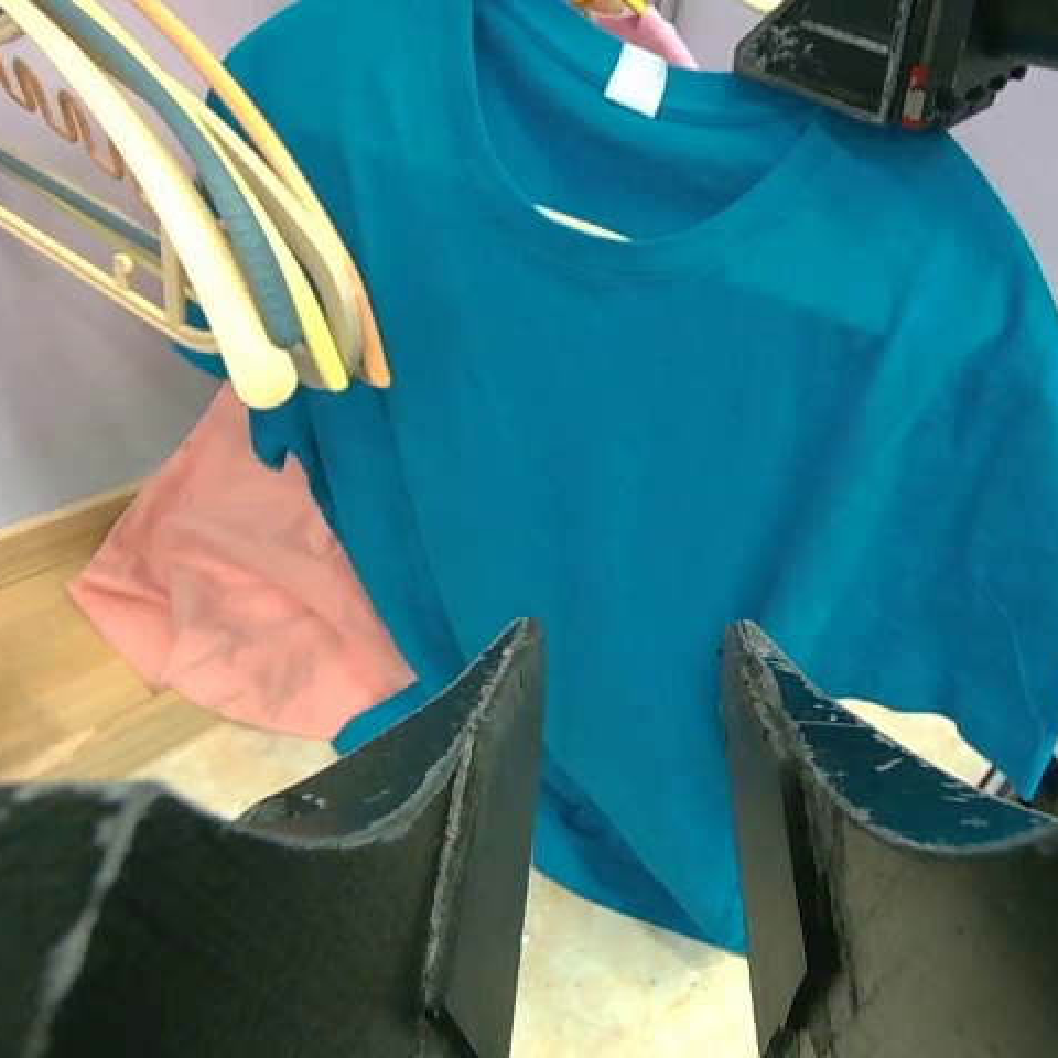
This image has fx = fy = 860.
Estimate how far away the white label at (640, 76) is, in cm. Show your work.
Real size ≈ 2.4 cm
Opposite edges: (628, 106), (650, 53)
Size in pixels = √((650 − 628)² + (106 − 53)²) = 57 px
Distance from the camera = focal length × real size / size in pixels = 860 × 2.4 / 57 = 36.2 cm
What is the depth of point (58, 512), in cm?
71.4
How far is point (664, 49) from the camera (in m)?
0.538
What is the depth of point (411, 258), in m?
0.412
